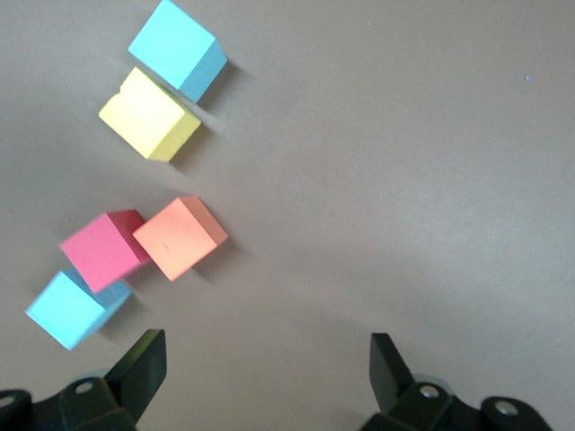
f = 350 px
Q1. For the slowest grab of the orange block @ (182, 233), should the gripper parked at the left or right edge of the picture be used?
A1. right

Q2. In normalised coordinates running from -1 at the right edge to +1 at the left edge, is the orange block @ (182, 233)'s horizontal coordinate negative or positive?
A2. positive

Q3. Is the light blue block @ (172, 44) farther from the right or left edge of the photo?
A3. right

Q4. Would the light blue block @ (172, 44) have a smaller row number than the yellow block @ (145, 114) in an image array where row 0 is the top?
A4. yes

